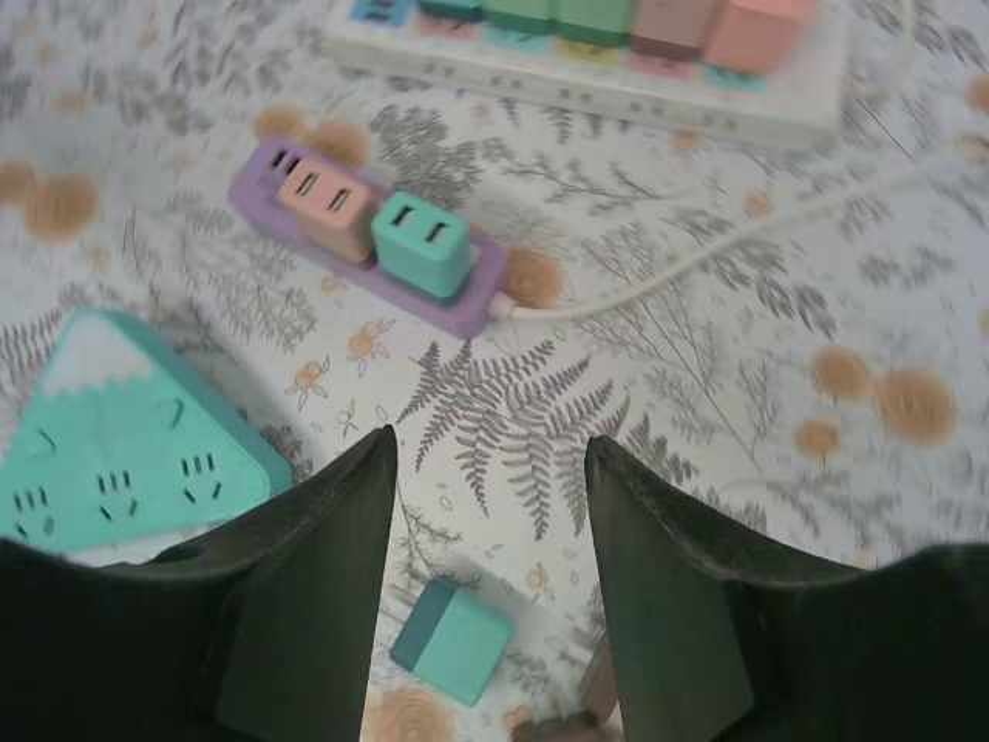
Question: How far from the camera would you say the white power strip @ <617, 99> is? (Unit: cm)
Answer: The z-distance from the camera to the white power strip @ <617, 99> is 35.0 centimeters.

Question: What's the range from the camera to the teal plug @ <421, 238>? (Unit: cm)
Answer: Measured from the camera, the teal plug @ <421, 238> is 26.9 centimeters away.

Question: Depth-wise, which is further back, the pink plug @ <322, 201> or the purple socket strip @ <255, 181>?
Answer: Of the pink plug @ <322, 201> and the purple socket strip @ <255, 181>, the one with the larger depth is the purple socket strip.

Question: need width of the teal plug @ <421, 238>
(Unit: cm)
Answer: The span of the teal plug @ <421, 238> from edge to edge is 5.0 centimeters.

